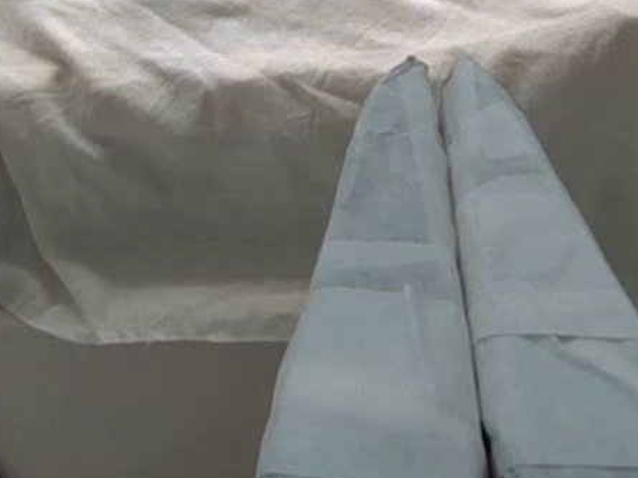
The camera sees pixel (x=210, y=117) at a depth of 0.814 m.
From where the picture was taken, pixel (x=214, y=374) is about 0.914 m away.
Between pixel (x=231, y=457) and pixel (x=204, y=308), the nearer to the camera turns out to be pixel (x=204, y=308).
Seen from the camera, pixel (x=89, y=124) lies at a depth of 0.820 m.
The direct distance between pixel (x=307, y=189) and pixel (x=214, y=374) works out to 0.211 m.
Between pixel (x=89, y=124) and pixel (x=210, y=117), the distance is 0.108 m.
